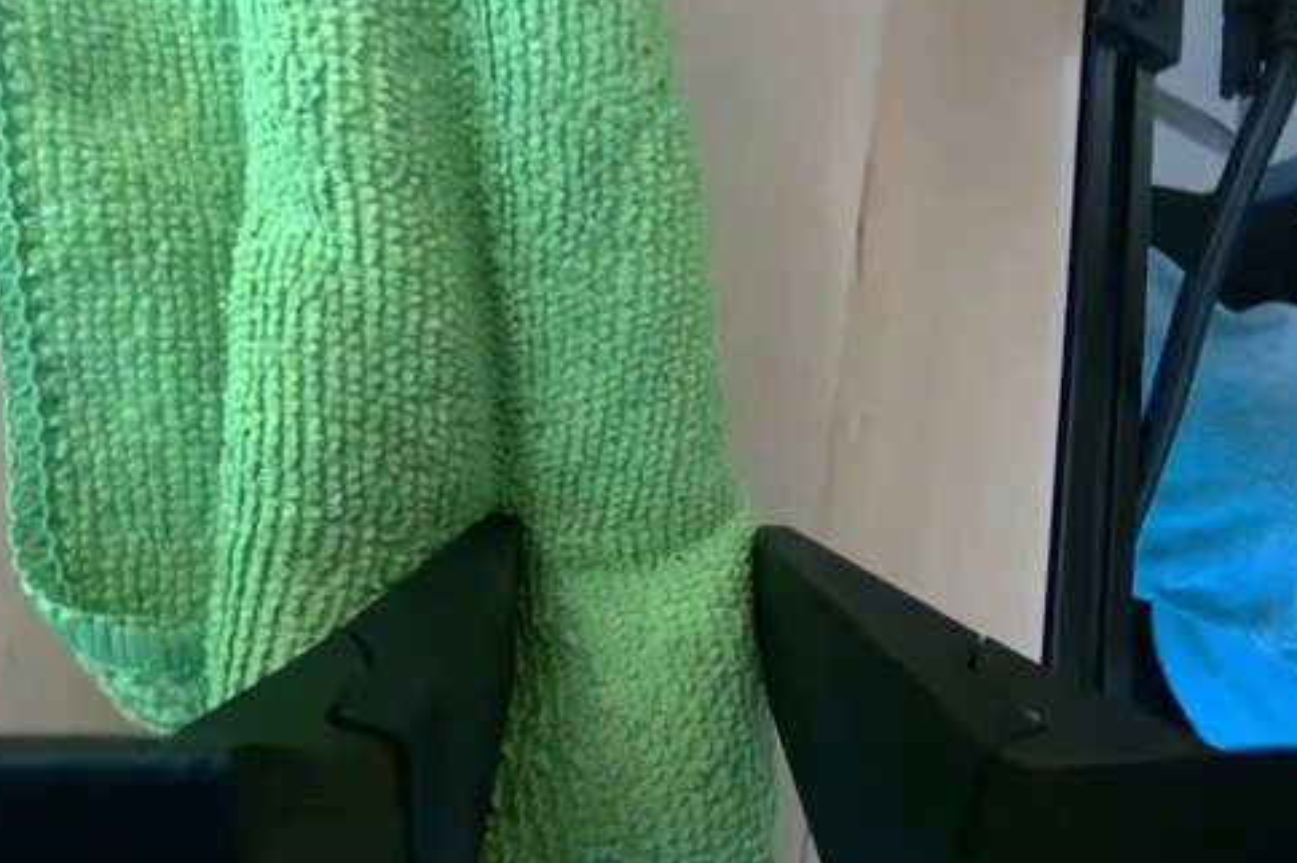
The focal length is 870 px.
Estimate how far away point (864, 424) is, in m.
0.144
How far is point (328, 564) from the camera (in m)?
0.094
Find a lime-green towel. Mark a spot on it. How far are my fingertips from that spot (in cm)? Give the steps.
Where the fingertips would meet: at (647, 570), depth ≈ 11.0 cm
Lime-green towel: at (330, 143), depth ≈ 9.8 cm
Ahead = object depth − fingertip depth = 9.8 − 11.0 = -1.2 cm
Right of the fingertips ≈ -3.7 cm
Down from the fingertips ≈ -5.0 cm
Distance = √(ahead² + right² + down²) = √((-1.2)² + (-3.7)² + (-5.0)²) = 6.3 cm
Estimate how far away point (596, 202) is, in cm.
10.5
